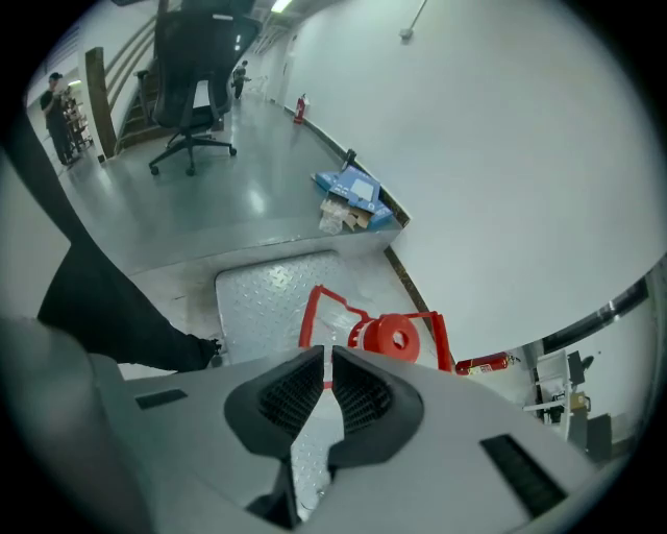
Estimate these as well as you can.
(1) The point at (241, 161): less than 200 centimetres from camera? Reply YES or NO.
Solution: YES
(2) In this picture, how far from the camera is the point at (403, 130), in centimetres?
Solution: 83.1 centimetres from the camera.
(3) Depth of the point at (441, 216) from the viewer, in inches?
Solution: Maybe 32.7 inches.
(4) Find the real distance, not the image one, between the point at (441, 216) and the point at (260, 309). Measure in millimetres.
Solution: About 1103 millimetres apart.
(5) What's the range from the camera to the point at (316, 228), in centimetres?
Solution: It's roughly 78.7 centimetres from the lens.
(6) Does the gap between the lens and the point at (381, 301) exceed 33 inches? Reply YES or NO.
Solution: YES
